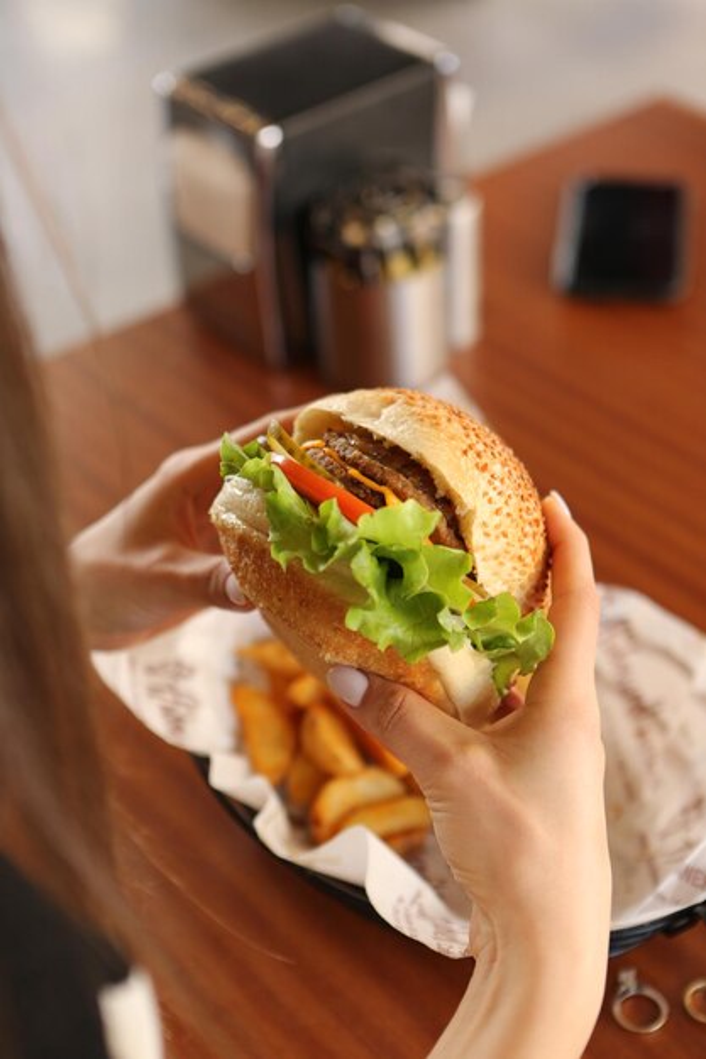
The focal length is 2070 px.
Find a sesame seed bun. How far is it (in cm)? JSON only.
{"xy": [479, 525], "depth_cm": 62.5}
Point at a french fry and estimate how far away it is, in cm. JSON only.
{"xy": [264, 731], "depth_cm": 67.6}
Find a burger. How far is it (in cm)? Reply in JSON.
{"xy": [391, 545], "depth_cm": 58.9}
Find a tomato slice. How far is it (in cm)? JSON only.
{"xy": [320, 488], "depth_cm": 61.2}
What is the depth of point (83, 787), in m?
0.498
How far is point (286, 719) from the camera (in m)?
0.688
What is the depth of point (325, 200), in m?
0.888
